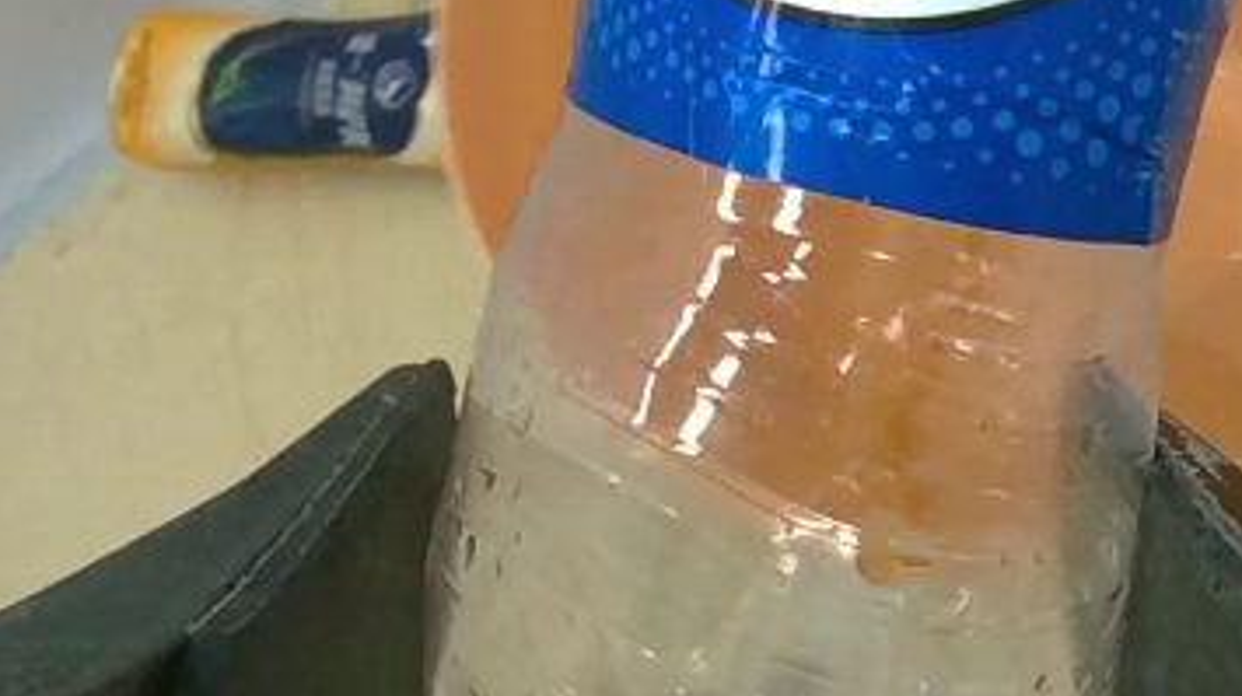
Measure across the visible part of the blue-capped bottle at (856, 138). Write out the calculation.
Real size ≈ 4.6 cm
Endpoints: (575, 76), (1170, 208)
Apparent size = sqrt((1170 - 575)^2 + (208 - 76)^2) = 609 px
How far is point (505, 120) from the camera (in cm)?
31.5
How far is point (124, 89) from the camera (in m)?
0.594
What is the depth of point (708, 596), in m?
0.114
